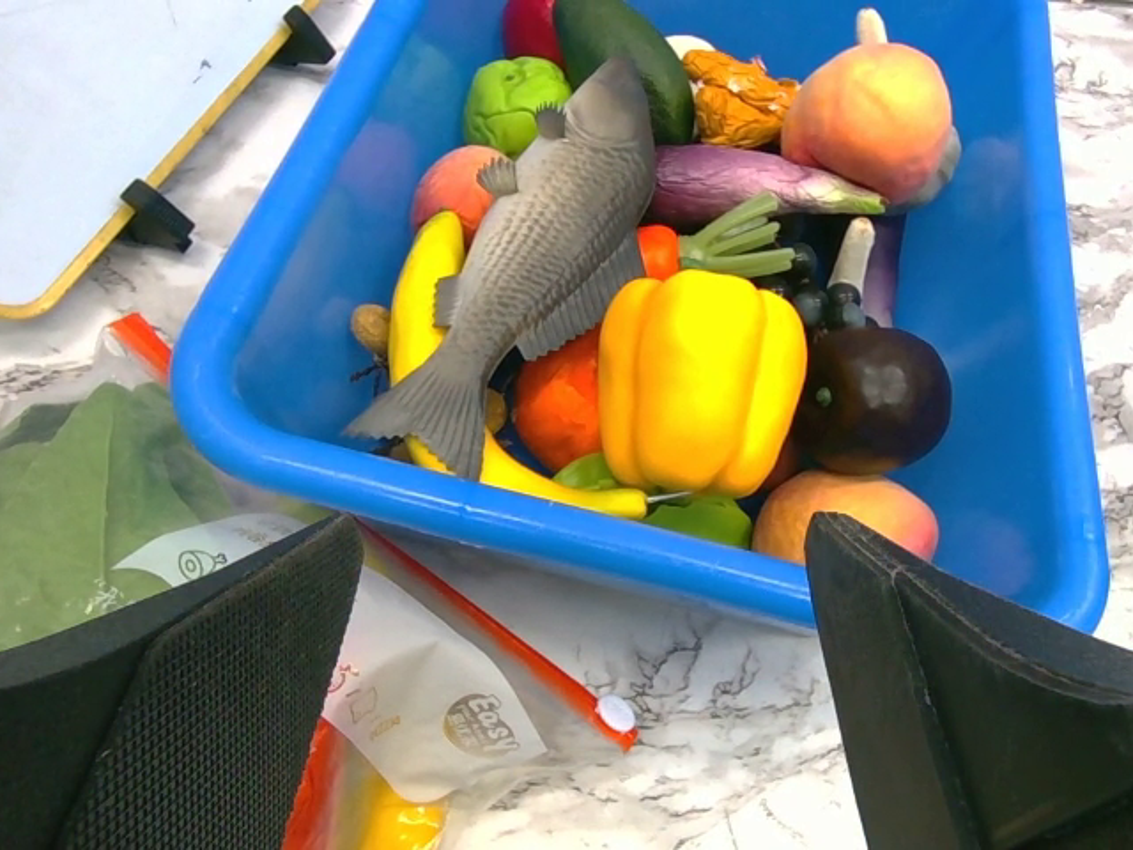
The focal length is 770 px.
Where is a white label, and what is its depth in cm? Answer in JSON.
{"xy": [183, 556], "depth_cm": 22.8}
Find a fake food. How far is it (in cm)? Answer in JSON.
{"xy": [703, 337], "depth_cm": 26.8}
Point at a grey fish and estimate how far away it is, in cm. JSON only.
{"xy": [553, 257], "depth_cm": 31.4}
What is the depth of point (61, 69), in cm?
34.3
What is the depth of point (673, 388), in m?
0.270
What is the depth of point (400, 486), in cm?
22.4
